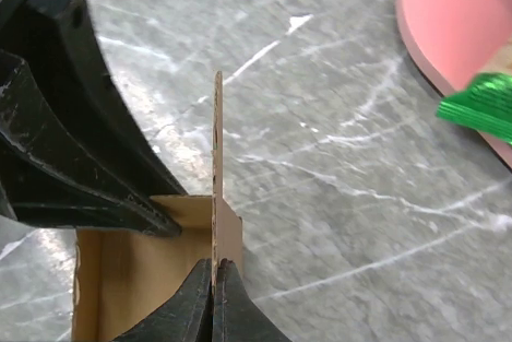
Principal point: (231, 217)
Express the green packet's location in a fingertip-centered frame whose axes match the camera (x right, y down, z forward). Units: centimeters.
(19.0, -9.5, 14.3)
